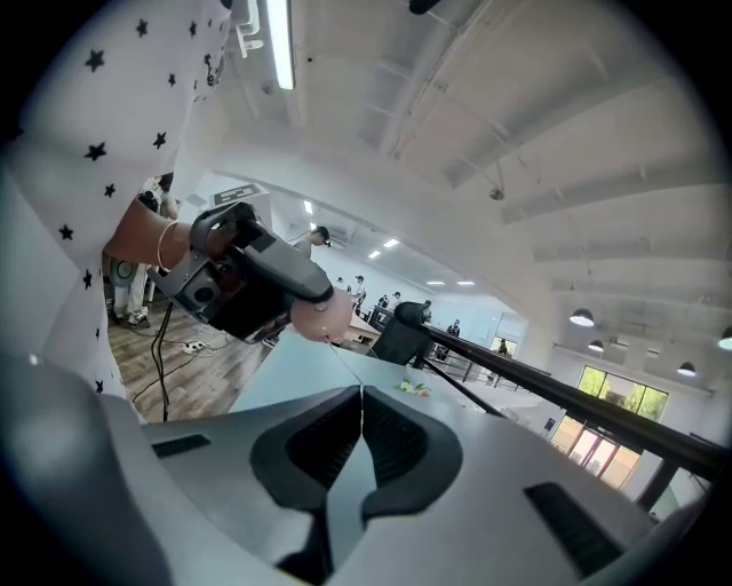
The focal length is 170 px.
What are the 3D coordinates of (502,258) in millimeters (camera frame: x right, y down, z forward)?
(2863, -835, 3014)

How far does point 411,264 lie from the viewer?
5.253 meters

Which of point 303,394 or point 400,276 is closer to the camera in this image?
point 303,394

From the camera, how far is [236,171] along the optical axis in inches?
78.54

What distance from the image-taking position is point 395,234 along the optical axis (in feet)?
8.415

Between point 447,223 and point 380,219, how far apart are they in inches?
47.83

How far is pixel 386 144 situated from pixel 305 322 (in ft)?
10.083

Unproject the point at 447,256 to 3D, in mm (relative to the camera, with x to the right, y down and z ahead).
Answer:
(1417, -708, 2775)

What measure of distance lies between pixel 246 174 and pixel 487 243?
14.486ft

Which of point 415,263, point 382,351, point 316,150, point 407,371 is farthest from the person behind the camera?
point 415,263

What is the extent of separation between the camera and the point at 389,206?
2.481 metres

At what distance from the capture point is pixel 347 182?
231.9 centimetres

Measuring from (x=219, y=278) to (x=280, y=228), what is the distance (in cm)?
606.4

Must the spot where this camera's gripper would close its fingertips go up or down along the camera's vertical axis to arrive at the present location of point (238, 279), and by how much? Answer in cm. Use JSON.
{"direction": "up", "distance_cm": 7.2}

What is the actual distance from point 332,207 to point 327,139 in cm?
121.3

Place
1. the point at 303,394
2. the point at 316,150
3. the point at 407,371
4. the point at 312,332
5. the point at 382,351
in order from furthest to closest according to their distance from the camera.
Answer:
1. the point at 316,150
2. the point at 382,351
3. the point at 407,371
4. the point at 303,394
5. the point at 312,332

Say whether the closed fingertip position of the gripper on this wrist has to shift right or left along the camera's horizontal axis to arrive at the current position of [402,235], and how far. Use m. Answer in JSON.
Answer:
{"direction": "right", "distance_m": 0.577}

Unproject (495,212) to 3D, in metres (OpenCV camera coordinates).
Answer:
(2.636, -1.737, 2.805)

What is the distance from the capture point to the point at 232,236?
0.137 m

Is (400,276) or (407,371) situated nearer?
(407,371)

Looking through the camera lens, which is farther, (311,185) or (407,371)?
(311,185)

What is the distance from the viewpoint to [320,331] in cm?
12.6

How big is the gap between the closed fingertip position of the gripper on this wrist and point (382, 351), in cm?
119.7

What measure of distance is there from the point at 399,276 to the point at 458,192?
3.064 metres

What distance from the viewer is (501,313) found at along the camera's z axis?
4.394 meters

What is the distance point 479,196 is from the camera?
8.514 ft

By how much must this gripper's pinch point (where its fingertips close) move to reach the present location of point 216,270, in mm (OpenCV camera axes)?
(-138, -80, 31)
